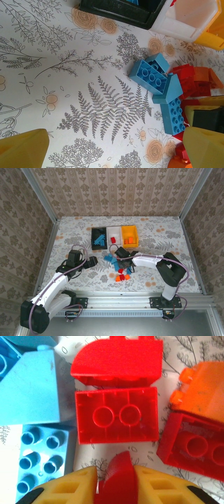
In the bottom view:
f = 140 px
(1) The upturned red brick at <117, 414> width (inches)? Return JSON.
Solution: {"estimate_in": 1.2}
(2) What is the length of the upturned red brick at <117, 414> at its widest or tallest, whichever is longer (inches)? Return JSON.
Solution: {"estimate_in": 1.9}
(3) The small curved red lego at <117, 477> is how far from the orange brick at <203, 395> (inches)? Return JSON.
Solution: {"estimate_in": 2.6}
